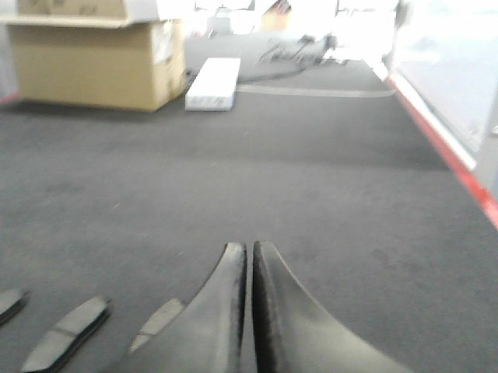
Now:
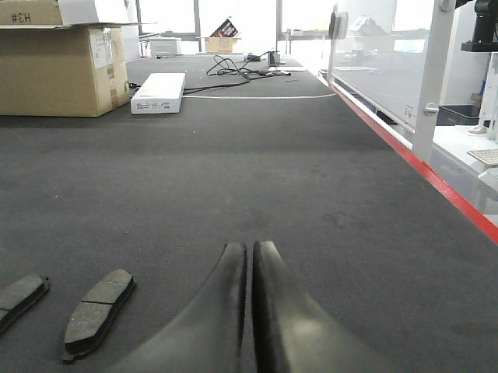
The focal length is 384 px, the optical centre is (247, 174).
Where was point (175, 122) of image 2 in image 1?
[228, 121]
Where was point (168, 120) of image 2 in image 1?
[221, 117]
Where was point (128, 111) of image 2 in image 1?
[183, 105]
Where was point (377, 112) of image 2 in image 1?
[438, 118]
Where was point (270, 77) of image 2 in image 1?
[325, 67]
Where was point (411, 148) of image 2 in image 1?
[473, 168]
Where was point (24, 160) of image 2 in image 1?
[88, 160]
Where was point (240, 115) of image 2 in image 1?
[292, 115]
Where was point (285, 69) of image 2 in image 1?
[340, 57]
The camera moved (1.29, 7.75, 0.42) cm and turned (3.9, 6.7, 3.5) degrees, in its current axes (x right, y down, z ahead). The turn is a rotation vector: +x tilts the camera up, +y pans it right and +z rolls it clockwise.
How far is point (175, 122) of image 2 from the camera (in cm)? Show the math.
In image 1: (228, 121)
Lens distortion: small
Corrected for the turn = (228, 121) rotated by (-3.9, -6.7, -3.5) degrees = (180, 150)
Shift in y = 150 - 122 = 28 px
Pixels from centre = 150 - 174 = -24 px
Depth = (focal length * move down - pixels from centre * move ahead) / shift = (384 * 7.75 - (-24) * 0.42) / 28 = (2976 - (-10.08)) / 28 = 2986.08 / 28 = 106.6 cm
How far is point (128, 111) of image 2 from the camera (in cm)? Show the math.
In image 1: (183, 105)
Lens distortion: small
Corrected for the turn = (183, 105) rotated by (-3.9, -6.7, -3.5) degrees = (133, 136)
Shift in y = 136 - 111 = 25 px
Pixels from centre = 136 - 174 = -38 px
Depth = (focal length * move down - pixels from centre * move ahead) / shift = (384 * 7.75 - (-38) * 0.42) / 25 = (2976 - (-15.96)) / 25 = 2991.96 / 25 = 119.7 cm
